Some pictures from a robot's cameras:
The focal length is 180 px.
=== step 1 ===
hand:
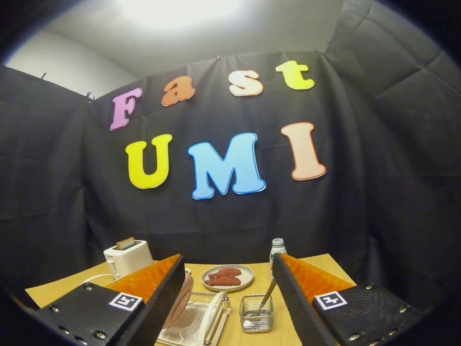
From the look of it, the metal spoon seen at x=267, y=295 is 32.3 cm from the camera.
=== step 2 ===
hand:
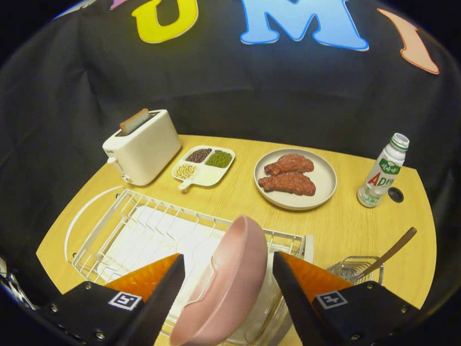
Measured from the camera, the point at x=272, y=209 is 37.9 cm away.
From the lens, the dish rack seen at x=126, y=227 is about 37.9 cm away.
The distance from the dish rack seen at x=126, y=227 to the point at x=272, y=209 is 34.9 cm.
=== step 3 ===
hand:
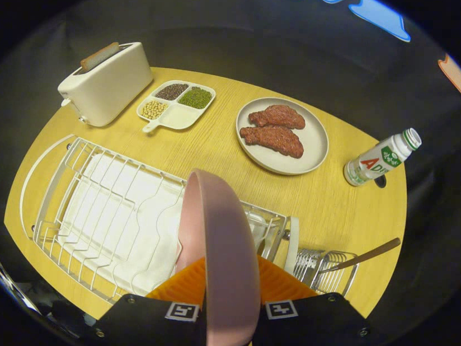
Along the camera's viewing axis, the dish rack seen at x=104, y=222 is 26.7 cm out.
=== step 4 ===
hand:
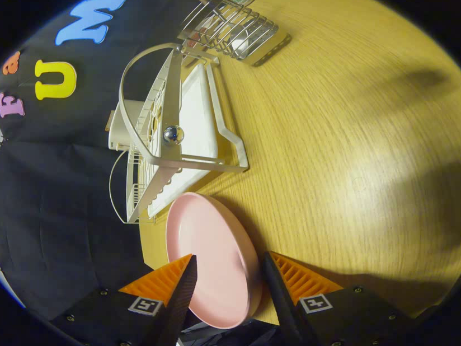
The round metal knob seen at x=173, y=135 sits 13.1 cm from the camera.
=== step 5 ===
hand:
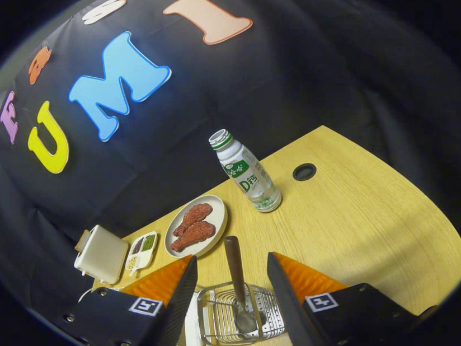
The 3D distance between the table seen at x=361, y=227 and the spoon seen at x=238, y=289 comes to 19.8 cm.
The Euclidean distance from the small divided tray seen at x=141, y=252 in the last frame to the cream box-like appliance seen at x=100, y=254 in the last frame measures 16.5 cm.
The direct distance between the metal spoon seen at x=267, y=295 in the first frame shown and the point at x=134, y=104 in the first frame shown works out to 142.3 cm.
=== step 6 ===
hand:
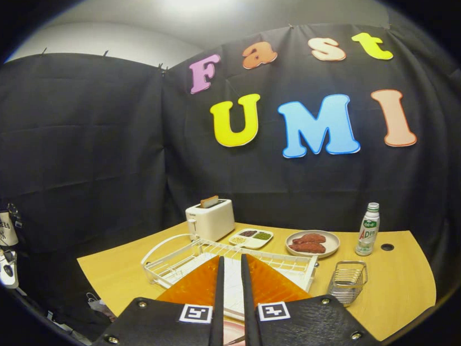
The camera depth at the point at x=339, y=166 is 70.5 cm.
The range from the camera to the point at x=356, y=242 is 51.4 cm.
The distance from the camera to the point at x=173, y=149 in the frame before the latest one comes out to 55.3 cm.
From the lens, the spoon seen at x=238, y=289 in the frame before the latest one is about 14.8 cm away.
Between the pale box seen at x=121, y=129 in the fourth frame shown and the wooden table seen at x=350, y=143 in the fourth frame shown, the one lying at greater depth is the pale box.
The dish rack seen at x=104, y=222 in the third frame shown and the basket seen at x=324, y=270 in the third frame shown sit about 38.4 cm from each other.
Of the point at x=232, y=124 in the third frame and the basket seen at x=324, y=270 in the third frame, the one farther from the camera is the point at x=232, y=124 in the third frame.
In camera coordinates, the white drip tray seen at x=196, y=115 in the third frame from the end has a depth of 25.9 cm.
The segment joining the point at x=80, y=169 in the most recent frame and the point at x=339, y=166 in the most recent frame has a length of 137.4 cm.
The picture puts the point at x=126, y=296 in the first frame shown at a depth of 5.8 cm.
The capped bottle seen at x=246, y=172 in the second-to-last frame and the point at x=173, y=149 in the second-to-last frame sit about 33.8 cm from each other.
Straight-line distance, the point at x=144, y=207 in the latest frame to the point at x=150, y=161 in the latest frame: 37.9 cm.
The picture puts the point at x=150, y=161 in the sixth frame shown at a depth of 121.1 cm.
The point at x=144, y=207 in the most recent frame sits 113.7 cm from the camera.
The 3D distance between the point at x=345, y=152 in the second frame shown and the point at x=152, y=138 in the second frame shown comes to 59.5 cm.
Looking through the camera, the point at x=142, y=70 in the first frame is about 188.2 cm away.
